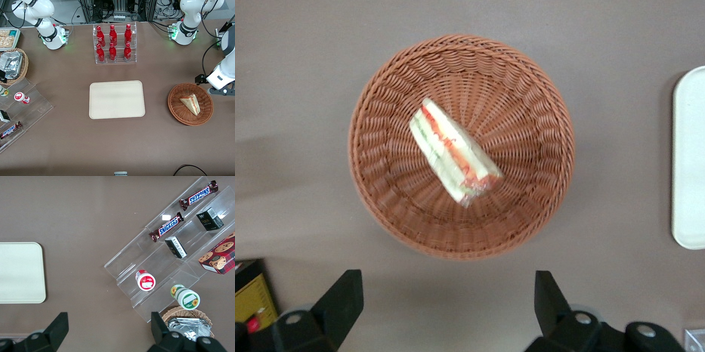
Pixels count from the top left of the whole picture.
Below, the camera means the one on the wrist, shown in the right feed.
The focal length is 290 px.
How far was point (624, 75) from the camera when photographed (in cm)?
39.4

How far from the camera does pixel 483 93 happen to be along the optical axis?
396 mm

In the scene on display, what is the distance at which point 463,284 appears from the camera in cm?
48.8

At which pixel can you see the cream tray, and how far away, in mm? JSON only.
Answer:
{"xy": [694, 158], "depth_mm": 415}

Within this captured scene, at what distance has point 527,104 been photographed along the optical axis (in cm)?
39.6

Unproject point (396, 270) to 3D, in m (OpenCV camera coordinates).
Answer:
(-0.123, 0.157, 0.488)

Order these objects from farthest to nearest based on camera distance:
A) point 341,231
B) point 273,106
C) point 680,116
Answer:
point 341,231 > point 273,106 > point 680,116

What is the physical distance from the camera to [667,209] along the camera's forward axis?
1.434 feet

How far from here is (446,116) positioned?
36.4 cm

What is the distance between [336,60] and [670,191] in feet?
1.700

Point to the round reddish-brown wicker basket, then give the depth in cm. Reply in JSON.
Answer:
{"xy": [516, 124], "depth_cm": 40.6}

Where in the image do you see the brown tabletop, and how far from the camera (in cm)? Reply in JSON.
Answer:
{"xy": [305, 70], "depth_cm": 41.5}

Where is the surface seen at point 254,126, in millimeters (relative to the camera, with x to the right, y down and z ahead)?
(-322, -74, 439)

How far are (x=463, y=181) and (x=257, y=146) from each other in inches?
13.71

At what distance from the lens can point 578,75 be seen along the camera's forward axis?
0.397 meters

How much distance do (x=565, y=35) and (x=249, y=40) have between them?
43.1cm

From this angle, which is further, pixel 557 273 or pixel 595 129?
pixel 557 273

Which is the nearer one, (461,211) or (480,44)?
(480,44)

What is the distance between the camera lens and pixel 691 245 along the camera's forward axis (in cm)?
44.3

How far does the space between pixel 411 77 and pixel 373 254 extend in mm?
288
